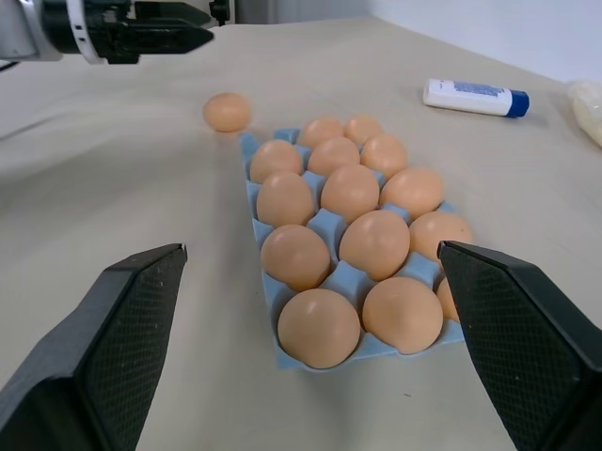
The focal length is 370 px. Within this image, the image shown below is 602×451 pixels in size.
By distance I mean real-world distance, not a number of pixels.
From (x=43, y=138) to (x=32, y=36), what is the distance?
0.391 feet

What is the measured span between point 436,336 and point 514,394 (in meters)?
0.124

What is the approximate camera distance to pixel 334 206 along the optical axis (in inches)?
10.52

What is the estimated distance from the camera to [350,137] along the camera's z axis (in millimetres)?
345

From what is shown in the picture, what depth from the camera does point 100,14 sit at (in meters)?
0.308

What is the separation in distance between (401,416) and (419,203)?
5.73 inches

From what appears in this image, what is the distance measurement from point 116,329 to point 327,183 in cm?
22.4

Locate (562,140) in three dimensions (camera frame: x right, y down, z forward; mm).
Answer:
(318, -100, 435)

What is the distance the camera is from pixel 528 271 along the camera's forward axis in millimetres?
74

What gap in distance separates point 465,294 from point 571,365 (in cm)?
3.3

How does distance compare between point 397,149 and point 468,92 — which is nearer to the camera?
point 397,149

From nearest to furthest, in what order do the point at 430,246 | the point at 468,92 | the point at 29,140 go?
the point at 430,246 < the point at 29,140 < the point at 468,92

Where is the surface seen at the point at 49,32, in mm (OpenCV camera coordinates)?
(-210, -165, 314)

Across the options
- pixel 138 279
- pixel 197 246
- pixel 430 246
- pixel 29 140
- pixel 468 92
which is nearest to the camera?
pixel 138 279

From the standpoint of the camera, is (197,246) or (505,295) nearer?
(505,295)

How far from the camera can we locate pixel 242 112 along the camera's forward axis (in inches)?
15.72

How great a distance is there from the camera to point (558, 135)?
443 mm

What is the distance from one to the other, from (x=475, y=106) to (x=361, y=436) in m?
0.459

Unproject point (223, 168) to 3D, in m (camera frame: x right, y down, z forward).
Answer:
(-0.070, -0.055, 0.363)

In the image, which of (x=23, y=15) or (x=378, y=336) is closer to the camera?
(x=378, y=336)

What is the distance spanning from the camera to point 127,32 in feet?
1.033

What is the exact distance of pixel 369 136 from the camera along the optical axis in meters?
0.347

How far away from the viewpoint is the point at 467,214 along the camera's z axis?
1.056 ft
